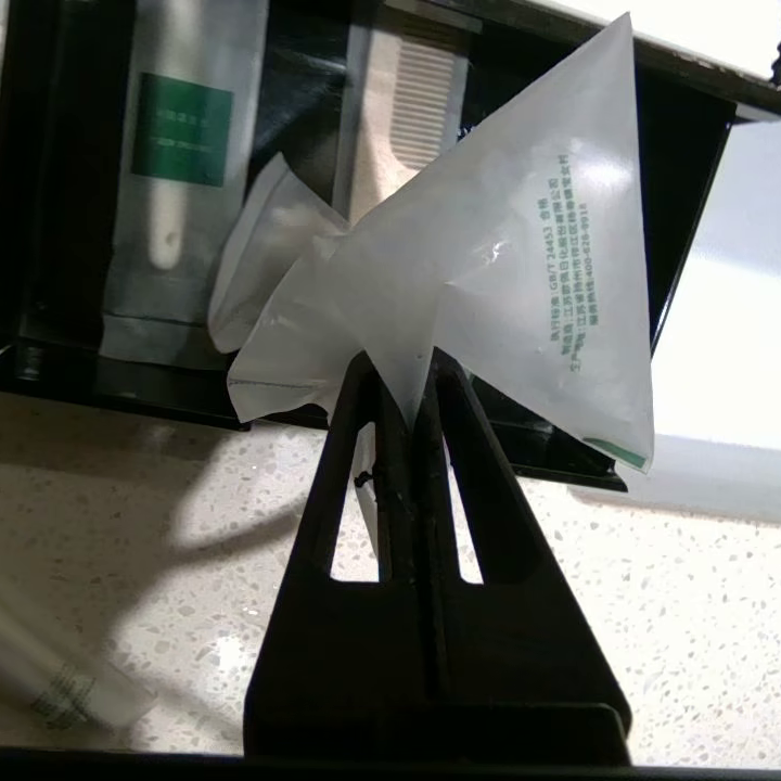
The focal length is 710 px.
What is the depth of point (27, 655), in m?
0.27
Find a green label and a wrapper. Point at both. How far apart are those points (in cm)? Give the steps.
Green label: at (178, 164), depth ≈ 21.3 cm
Wrapper: at (413, 114), depth ≈ 22.8 cm
Offset across the image ≈ 7.5 cm
Depth offset = 22.8 − 21.3 = 1.5 cm
Straight-line distance = √(offset across the image² + depth offset²) = √(7.5² + 1.5²) = 7.6 cm
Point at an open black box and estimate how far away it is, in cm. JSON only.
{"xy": [24, 216], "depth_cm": 21.2}
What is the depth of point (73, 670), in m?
0.27
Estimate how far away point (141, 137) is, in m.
0.21
